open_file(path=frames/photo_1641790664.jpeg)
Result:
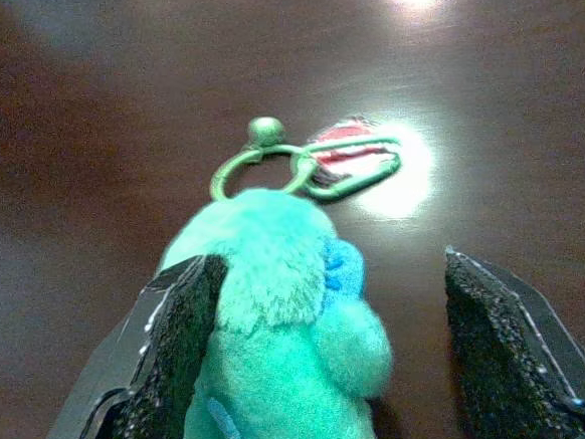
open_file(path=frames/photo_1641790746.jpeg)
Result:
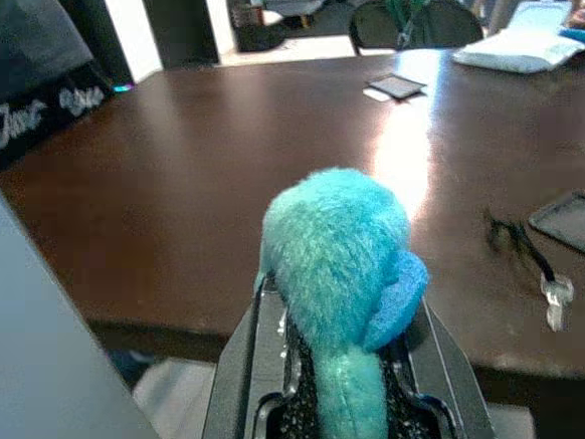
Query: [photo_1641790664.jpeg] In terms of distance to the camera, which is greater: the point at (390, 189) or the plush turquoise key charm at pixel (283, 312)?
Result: The point at (390, 189).
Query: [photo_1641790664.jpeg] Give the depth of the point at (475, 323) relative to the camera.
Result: 3.6 inches.
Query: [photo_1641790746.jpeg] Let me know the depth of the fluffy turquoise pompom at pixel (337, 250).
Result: 3.0 inches.
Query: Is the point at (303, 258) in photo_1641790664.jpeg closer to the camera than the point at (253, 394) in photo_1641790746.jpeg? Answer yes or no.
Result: No.
